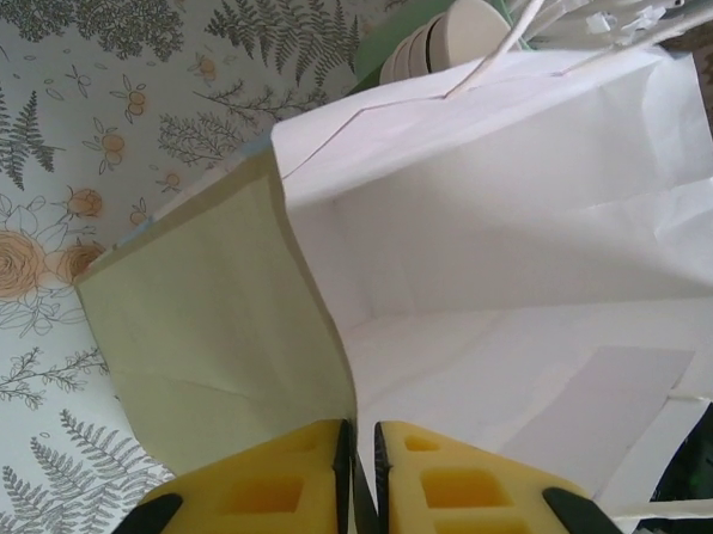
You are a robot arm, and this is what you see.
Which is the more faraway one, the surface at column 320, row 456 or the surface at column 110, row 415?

the surface at column 110, row 415

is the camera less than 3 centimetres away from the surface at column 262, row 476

no

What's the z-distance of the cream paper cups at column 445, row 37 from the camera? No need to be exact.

roughly 28 centimetres

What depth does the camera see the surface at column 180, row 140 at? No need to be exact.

roughly 33 centimetres

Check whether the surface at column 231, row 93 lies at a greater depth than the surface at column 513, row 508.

yes

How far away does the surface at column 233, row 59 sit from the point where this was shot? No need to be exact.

roughly 36 centimetres

